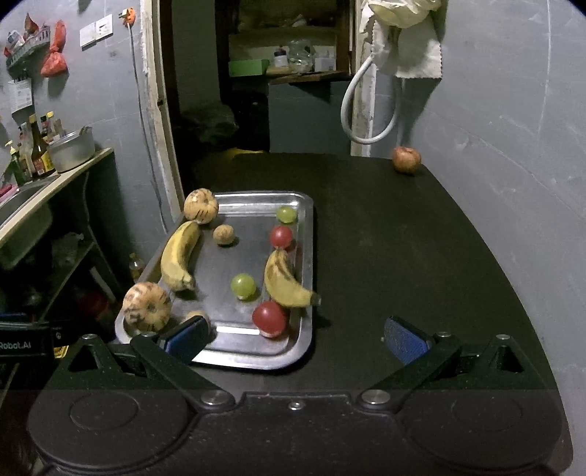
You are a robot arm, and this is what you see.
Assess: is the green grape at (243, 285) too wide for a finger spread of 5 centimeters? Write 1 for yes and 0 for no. 0
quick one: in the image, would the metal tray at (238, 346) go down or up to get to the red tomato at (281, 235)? up
